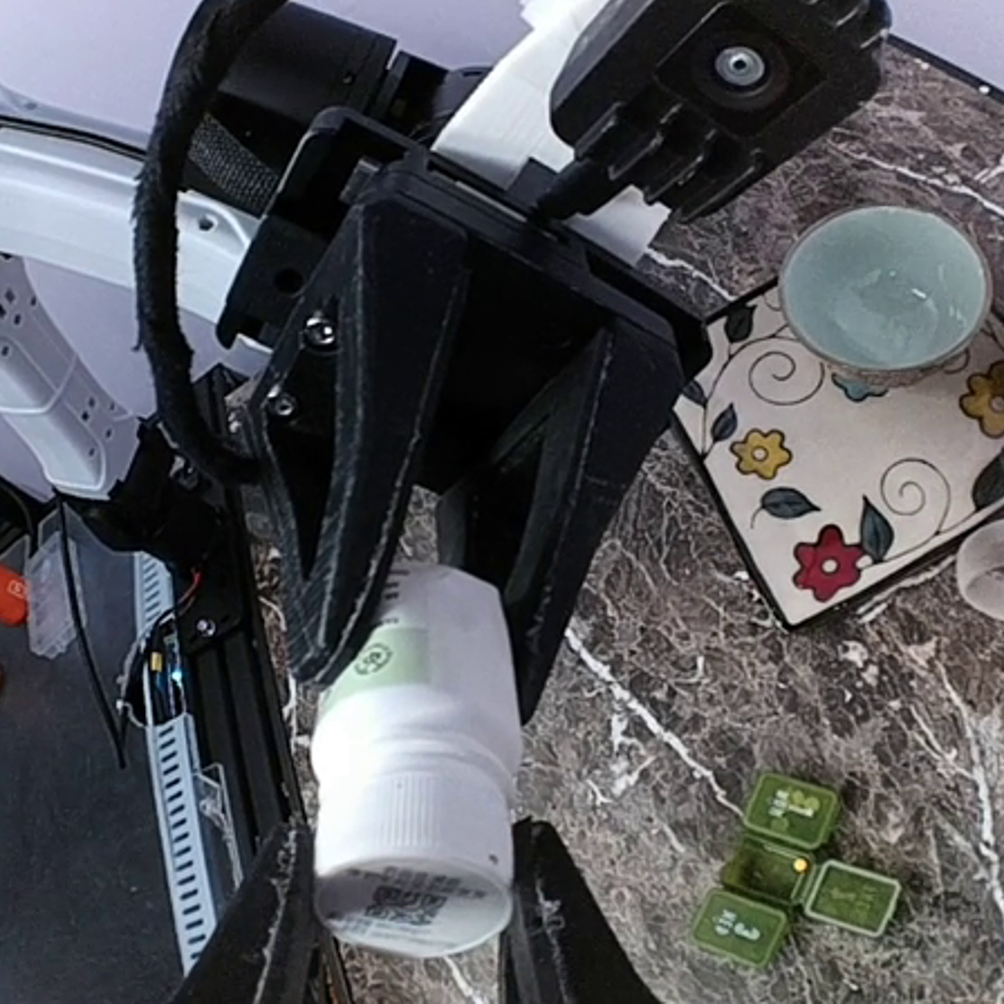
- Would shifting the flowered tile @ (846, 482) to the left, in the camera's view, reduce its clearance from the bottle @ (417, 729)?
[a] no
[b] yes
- b
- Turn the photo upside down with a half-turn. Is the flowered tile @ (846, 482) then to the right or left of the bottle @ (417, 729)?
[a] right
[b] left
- b
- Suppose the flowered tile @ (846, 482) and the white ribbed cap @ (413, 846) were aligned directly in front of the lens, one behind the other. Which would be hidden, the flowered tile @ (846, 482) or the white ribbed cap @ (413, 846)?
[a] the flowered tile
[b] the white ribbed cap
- a
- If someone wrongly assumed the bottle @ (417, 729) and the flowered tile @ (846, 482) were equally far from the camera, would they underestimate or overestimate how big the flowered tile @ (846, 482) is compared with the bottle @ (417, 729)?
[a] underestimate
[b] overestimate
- a
